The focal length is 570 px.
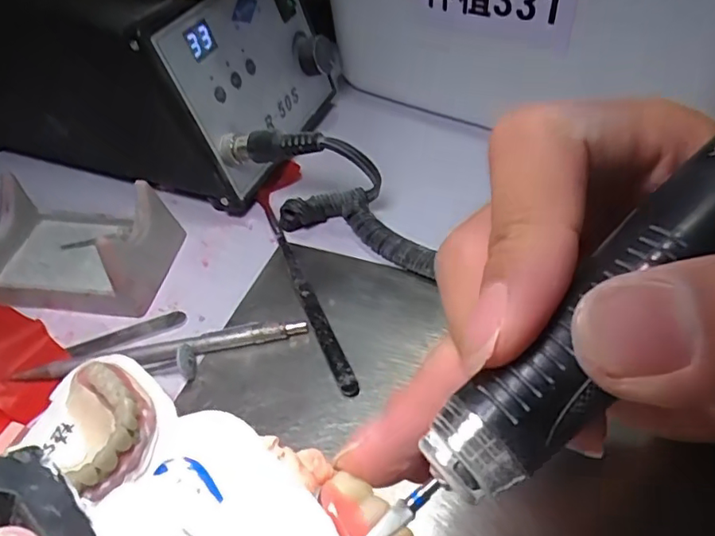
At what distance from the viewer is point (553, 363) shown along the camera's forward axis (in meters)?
0.096

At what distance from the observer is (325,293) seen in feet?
0.988

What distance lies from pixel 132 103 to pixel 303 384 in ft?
0.595

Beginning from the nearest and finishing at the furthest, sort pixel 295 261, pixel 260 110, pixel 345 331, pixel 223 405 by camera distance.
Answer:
pixel 223 405
pixel 345 331
pixel 295 261
pixel 260 110

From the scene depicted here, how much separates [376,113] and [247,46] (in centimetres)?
12.6

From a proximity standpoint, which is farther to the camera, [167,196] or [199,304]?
[167,196]

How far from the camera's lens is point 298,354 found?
0.900 ft

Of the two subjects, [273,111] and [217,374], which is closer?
[217,374]

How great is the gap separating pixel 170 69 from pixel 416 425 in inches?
9.62

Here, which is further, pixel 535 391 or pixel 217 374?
pixel 217 374

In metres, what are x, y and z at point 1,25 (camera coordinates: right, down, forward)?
(-0.196, -0.133, 0.315)

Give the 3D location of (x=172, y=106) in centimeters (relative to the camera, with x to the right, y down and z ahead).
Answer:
(-9.8, -8.6, 30.4)

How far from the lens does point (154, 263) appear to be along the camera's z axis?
306mm

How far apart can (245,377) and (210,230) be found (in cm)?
11.2

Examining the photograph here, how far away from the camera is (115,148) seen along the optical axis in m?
0.343

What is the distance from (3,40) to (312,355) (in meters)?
0.250

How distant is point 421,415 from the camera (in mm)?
118

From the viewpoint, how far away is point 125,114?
320mm

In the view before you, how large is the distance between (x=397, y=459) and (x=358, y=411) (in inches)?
5.39

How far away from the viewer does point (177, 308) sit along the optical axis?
30.0cm

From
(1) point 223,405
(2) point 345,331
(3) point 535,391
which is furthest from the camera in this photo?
(2) point 345,331

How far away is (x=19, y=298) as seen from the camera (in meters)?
0.301

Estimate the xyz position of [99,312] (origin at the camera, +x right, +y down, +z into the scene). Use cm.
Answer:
(-13.5, 2.4, 29.8)
